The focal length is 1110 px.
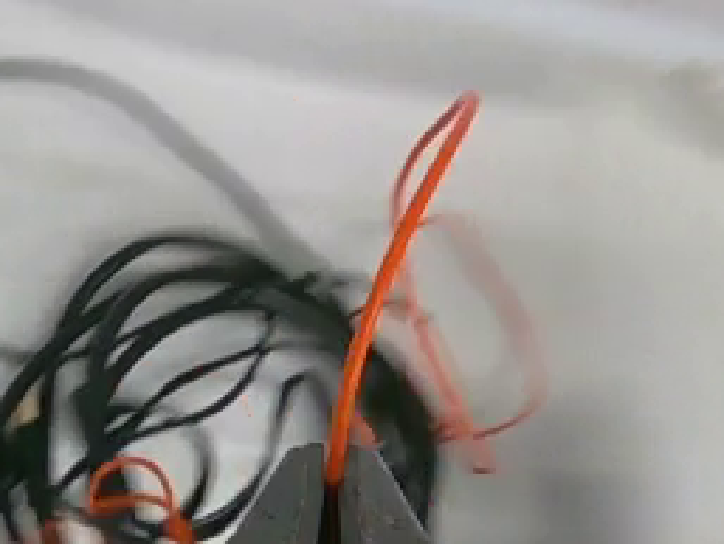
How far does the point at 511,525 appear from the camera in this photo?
0.428 meters

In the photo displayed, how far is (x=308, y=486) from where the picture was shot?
0.405 feet

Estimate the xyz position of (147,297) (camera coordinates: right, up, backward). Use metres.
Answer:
(-0.073, -0.009, -0.378)

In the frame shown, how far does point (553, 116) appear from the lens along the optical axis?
0.465 m

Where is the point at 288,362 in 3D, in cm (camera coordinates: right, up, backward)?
(-2.7, -3.3, -39.8)

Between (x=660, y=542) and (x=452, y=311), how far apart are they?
13.5 centimetres

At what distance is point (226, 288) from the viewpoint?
1.238ft

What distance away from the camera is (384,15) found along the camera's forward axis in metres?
0.436

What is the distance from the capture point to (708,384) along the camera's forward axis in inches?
18.88

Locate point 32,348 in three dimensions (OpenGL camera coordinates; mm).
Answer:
(-109, -25, -363)

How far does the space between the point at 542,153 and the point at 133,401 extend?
0.650 feet

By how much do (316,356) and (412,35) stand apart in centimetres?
13.5

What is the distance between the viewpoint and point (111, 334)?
14.17 inches

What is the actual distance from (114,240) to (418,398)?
12.2cm

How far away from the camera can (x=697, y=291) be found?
0.484m

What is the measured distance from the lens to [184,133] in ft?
1.302
